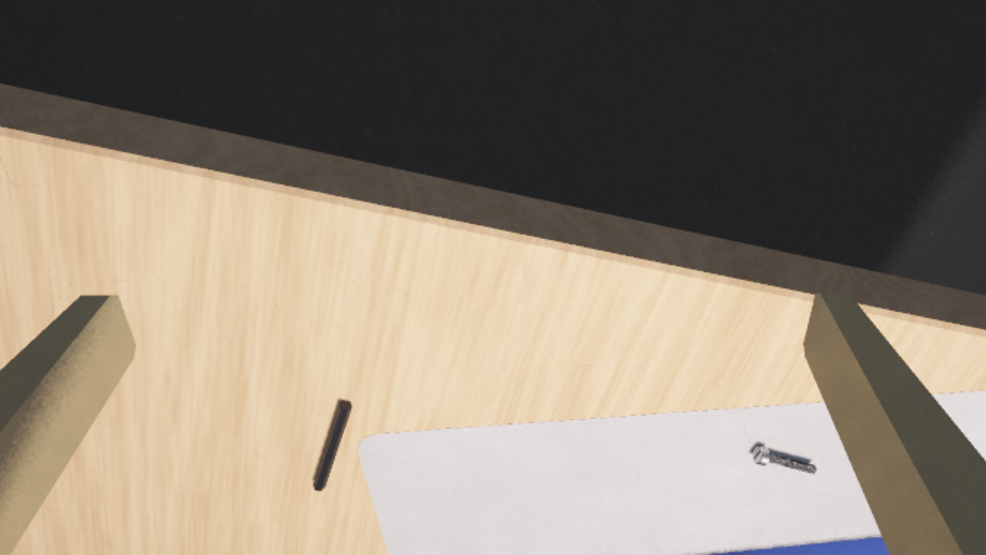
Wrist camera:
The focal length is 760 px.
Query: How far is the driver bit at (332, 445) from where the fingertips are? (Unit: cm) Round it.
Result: 22
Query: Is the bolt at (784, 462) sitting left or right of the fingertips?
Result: right
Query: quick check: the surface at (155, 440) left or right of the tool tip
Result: left
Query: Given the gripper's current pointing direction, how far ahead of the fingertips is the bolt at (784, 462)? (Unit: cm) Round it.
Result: 12
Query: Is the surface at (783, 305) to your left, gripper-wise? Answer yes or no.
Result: no
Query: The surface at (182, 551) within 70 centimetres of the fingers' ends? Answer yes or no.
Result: yes
